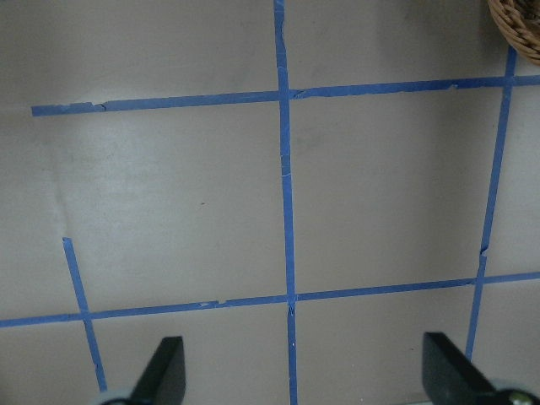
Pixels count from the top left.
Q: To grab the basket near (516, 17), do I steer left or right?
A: Should be right.
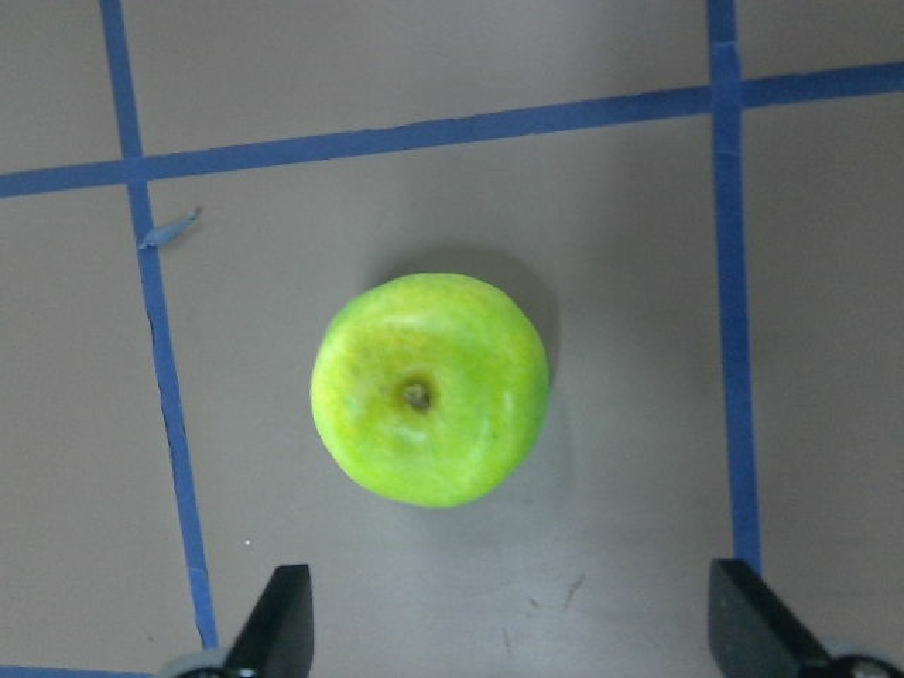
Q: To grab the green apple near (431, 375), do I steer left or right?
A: Should be left.
